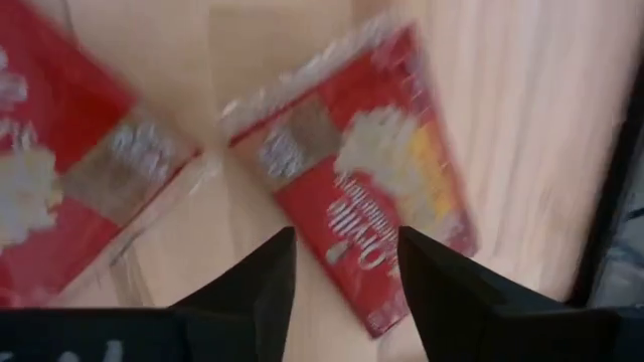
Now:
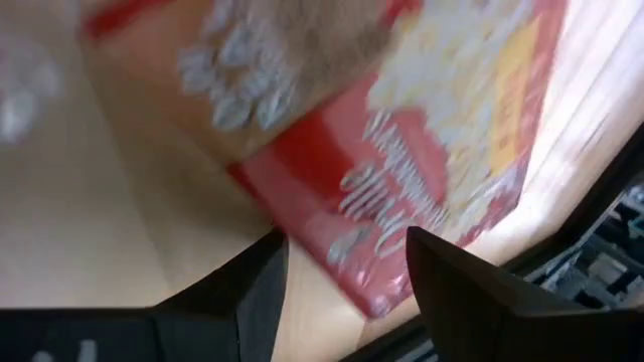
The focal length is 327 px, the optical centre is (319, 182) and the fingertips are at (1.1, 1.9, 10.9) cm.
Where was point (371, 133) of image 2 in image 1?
[340, 184]
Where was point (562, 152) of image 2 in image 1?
[519, 214]
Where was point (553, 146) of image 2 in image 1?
[504, 209]
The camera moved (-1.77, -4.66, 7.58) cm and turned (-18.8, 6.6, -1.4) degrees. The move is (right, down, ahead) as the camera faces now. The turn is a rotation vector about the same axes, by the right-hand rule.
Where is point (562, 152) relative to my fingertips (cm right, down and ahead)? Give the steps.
Same point in image 1: (519, 214)
Lens distortion: small
Without the rotation = (519, 214) rotated by (18.8, -6.6, 1.4) degrees = (474, 111)
Disparity in x = 474 − 562 = -88 px
Pixels from centre = 474 − 319 = 155 px
Depth = (focal length × move right − pixels from centre × move ahead) ÷ disparity = (327 × (-1.77) − 155 × 7.58) ÷ (-88) = (-578.79 − 1174.9) ÷ (-88) = -1753.69 ÷ (-88) = 19.9 cm
Right of the camera ≈ 15.0 cm
Down from the camera ≈ -1.9 cm
Offset = (right, down, depth) − fingertips = (15.0, -1.9, 19.9) − (1.1, 1.9, 10.9) = (13.9, -3.8, 9.0) cm
Between the fingers? no
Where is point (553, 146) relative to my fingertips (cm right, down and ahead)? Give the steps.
Same point in image 1: (504, 209)
Lens distortion: small
Without the rotation = (504, 209) rotated by (18.8, -6.6, 1.4) degrees = (461, 105)
Disparity in x = 461 − 553 = -92 px
Pixels from centre = 461 − 319 = 142 px
Depth = (focal length × move right − pixels from centre × move ahead) ÷ disparity = (327 × (-1.77) − 142 × 7.58) ÷ (-92) = (-578.79 − 1076.36) ÷ (-92) = -1655.15 ÷ (-92) = 18.0 cm
Right of the camera = (x − centre x) × depth ÷ focal length = (553 − 319) × 18.0 ÷ 327 = 12.9 cm
Down from the camera = (y − centre y) × depth ÷ focal length = (146 − 182) × 18.0 ÷ 327 = -2.0 cm
Offset = (right, down, depth) − fingertips = (12.9, -2.0, 18.0) − (1.1, 1.9, 10.9) = (11.8, -3.9, 7.1) cm
Between the fingers? no
